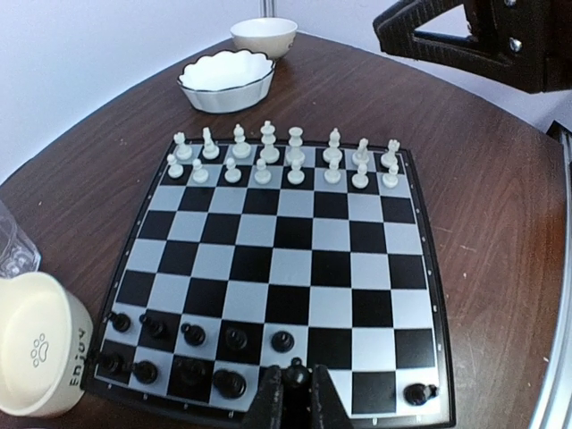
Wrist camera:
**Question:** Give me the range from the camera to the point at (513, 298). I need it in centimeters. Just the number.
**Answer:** 22.9

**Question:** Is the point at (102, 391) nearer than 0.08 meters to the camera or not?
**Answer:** Nope.

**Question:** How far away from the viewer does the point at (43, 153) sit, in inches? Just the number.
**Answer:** 14.2

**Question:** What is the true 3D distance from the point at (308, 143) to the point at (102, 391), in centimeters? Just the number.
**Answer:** 30.5

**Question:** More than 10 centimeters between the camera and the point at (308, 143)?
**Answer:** Yep.

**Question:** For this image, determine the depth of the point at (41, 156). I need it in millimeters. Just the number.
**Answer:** 357

